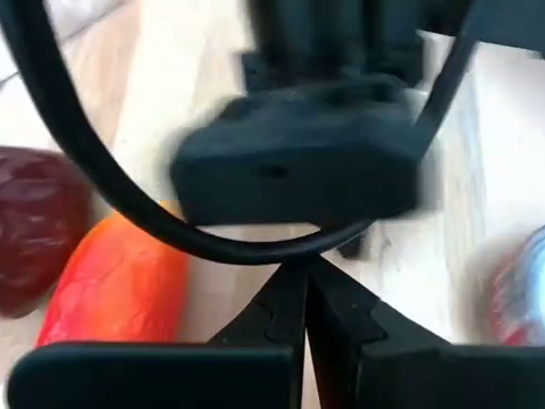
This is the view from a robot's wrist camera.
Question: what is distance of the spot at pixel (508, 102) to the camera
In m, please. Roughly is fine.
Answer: 0.22

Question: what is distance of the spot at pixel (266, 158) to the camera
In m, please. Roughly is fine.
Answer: 0.06

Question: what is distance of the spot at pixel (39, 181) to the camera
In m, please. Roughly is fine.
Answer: 0.16

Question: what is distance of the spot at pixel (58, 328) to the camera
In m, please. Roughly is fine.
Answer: 0.14

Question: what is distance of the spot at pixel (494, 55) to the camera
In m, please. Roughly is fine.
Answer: 0.23

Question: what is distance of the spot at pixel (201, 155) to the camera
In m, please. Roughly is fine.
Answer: 0.07

